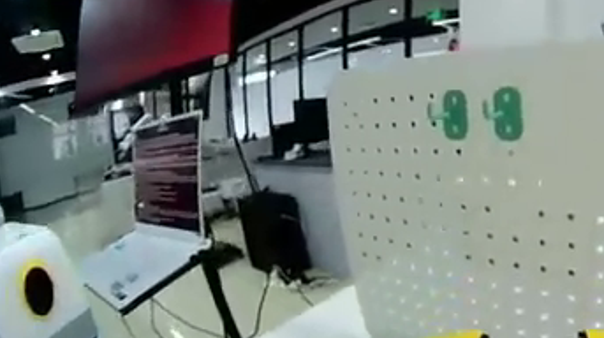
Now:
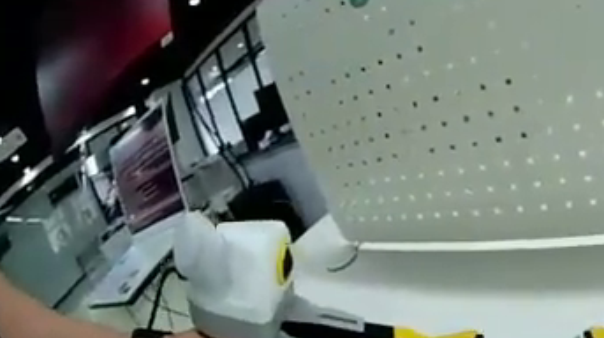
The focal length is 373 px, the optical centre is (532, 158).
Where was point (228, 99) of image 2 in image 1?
[265, 91]
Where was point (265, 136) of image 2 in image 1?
[293, 148]
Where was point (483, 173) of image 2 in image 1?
out of view
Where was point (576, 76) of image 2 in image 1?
out of view
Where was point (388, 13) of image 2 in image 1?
[485, 160]
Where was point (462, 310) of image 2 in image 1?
out of view
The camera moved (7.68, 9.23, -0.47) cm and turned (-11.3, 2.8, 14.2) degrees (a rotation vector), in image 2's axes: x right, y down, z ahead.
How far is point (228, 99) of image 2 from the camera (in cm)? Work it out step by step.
Same point in image 1: (265, 91)
Lens distortion: too large to triangulate
Depth ≈ 429.4 cm
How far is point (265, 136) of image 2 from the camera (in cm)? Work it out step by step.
Same point in image 1: (293, 148)
Lens distortion: too large to triangulate
Depth ≈ 223.8 cm
